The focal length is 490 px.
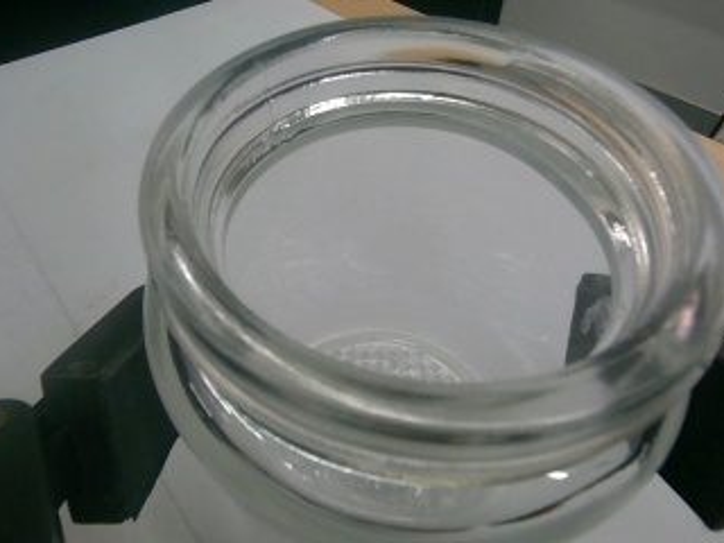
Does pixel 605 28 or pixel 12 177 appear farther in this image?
pixel 605 28

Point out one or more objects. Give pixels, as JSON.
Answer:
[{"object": "jar", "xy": [435, 281]}]

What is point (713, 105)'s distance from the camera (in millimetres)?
1343

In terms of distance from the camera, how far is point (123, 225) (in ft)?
0.83

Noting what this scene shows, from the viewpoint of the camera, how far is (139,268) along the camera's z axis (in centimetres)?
23.5

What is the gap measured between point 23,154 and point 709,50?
1552 mm

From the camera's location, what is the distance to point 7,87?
33.8 centimetres

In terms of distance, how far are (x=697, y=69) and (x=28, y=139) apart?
1.55 m

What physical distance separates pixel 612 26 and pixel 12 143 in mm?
1501

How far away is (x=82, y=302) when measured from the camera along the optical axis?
0.726ft

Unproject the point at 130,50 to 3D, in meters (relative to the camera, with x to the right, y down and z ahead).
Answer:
(-0.180, -0.171, 0.374)

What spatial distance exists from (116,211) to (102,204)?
1.1 centimetres

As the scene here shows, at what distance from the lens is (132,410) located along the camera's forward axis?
7.0cm

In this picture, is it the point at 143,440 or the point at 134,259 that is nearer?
the point at 143,440

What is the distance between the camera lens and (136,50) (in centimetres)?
37.5

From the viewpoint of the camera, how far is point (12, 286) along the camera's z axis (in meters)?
0.23

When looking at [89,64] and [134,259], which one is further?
[89,64]

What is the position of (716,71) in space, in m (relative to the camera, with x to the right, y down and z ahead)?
(0.918, -0.519, 1.292)
